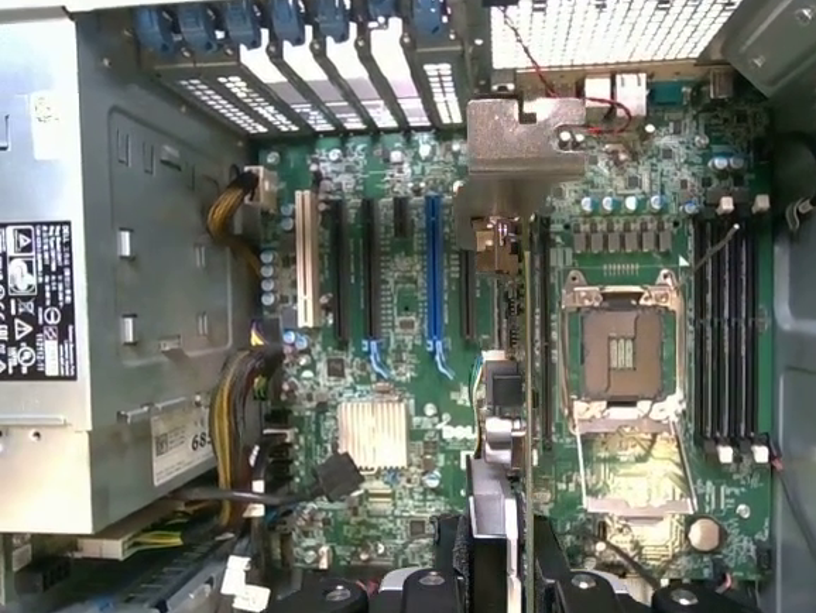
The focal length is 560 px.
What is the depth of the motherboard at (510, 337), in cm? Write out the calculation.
True size: about 30.8 cm
Edges: (278, 337), (771, 337)
Size in pixels = 771 - 278 = 493 px
Depth = focal length * true size / size in pixels = 560 * 30.8 / 493 = 35.0 cm
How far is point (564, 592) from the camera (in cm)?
10.2
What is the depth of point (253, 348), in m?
0.30
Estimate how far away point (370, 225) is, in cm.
35.1
